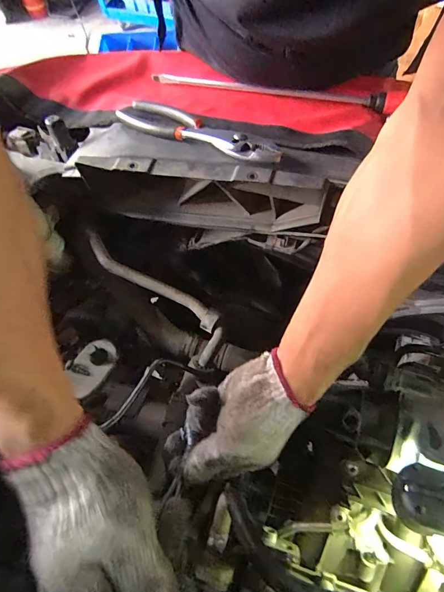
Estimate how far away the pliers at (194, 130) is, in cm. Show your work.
Edge pixels: (118, 110), (281, 157)
Actual size across the view ≈ 18.0 cm
Apparent size = sqrt((281 - 118)^2 + (157 - 110)^2) = 170 px
Focal length ≈ 350 px
Distance = focal length * actual size / apparent size = 350 * 18.0 / 170 = 37.1 cm
